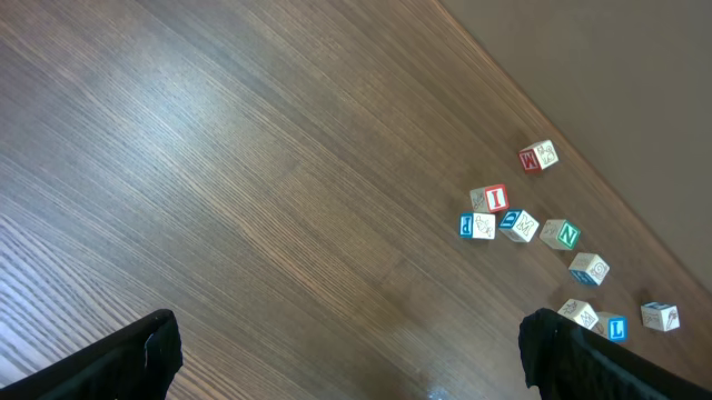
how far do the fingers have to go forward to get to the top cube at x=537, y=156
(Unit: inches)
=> 14.5 in
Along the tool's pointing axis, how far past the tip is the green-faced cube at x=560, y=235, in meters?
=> 0.324 m
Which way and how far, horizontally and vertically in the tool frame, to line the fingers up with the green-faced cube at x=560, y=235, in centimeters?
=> right: 25.9 cm and down: 16.9 cm
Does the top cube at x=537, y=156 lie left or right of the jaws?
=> right
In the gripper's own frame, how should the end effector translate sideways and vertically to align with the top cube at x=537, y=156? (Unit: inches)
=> right: 9.0 in and down: 3.1 in
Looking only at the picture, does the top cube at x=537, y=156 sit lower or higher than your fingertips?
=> higher
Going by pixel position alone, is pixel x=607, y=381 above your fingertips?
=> no
